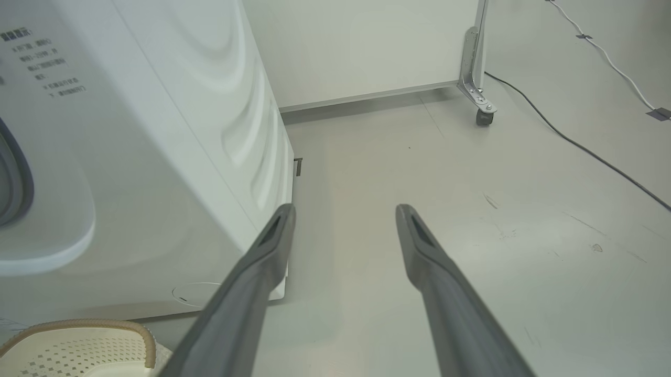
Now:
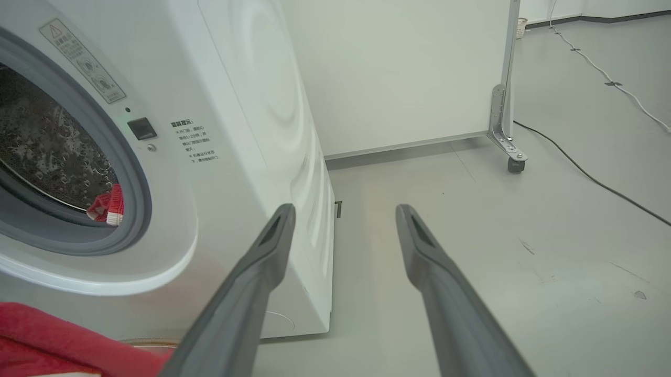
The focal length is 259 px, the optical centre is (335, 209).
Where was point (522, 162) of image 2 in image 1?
[491, 114]
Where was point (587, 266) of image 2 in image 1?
[549, 222]
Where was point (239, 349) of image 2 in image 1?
on the gripper
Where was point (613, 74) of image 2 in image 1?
[583, 26]
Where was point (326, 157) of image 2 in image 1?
[282, 109]
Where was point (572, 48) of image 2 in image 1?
[547, 0]
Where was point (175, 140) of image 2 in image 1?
[17, 63]
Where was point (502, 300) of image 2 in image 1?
[465, 259]
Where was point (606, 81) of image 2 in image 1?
[577, 34]
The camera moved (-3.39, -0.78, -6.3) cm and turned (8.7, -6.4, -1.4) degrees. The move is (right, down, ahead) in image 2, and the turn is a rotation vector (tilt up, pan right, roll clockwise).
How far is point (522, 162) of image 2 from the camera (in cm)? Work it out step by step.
In image 1: (491, 114)
Lens distortion: small
Corrected for the turn = (491, 114) rotated by (-8.7, 6.4, 1.4) degrees = (527, 155)
Disparity in y = 155 − 162 = -7 px, too small to triangulate
Depth by eye ≈ 79.2 cm
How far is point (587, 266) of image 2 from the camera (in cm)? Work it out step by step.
In image 1: (549, 222)
Lens distortion: too large to triangulate
Depth by eye ≈ 54.1 cm
